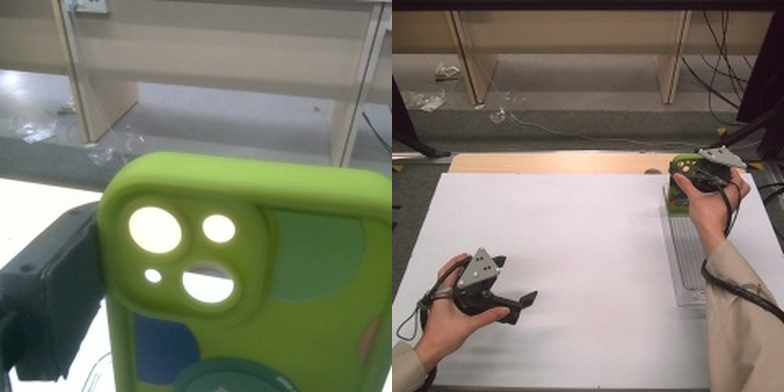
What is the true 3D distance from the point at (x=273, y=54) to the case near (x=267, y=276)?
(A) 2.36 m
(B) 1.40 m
B
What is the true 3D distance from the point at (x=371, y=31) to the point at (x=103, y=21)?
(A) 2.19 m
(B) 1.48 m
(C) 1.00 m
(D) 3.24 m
C
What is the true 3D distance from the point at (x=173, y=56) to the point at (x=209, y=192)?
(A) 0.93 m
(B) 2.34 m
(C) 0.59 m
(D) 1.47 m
D
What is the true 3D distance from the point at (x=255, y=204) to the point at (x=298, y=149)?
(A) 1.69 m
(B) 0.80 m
A
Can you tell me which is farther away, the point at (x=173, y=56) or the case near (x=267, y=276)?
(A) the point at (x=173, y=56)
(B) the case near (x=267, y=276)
A
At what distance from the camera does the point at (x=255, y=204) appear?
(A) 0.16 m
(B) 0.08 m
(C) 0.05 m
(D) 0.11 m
B
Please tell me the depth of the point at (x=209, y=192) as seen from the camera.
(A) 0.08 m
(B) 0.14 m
A
